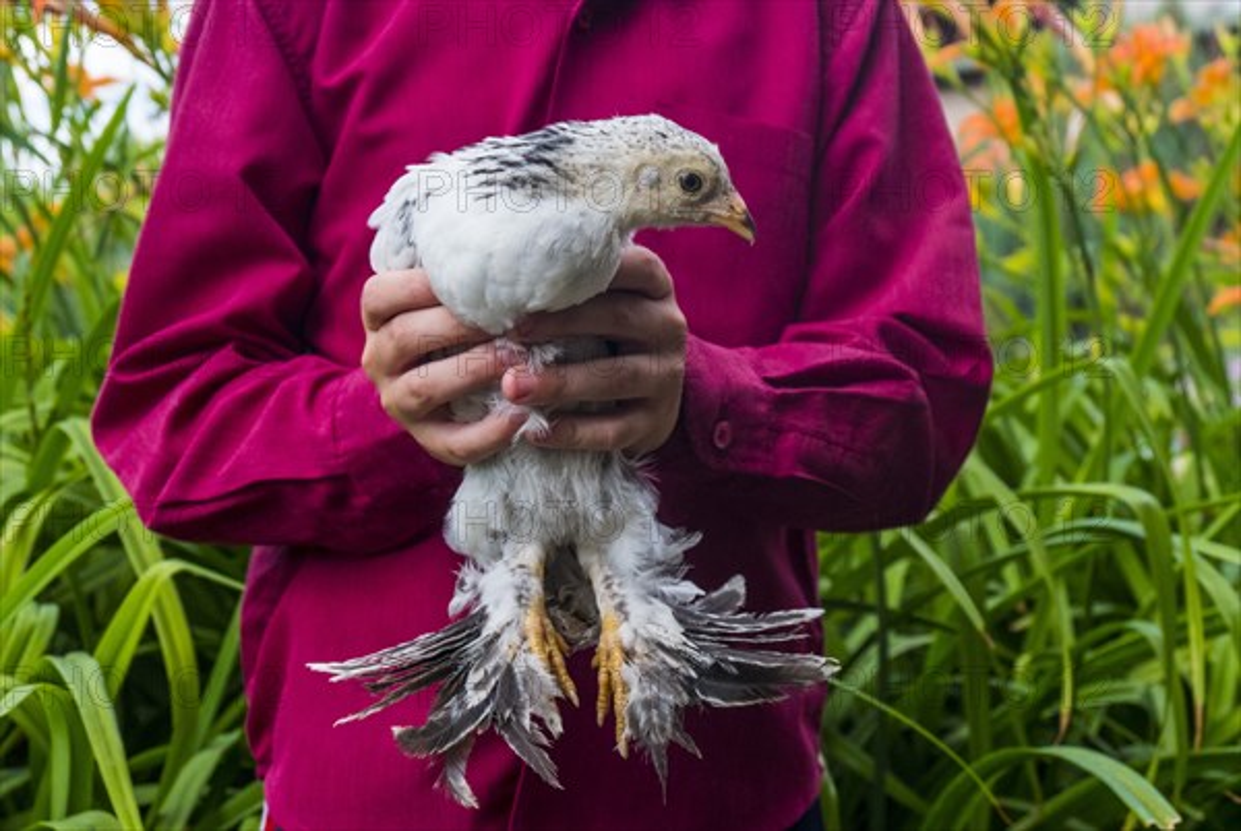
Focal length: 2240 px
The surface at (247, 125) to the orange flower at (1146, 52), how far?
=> 1061mm.
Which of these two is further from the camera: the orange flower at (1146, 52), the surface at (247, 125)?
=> The orange flower at (1146, 52).
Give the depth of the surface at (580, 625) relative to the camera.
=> 1073mm.
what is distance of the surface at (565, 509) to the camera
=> 1042mm.
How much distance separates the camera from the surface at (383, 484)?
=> 1088mm.
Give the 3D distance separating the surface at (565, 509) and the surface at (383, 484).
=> 101mm.
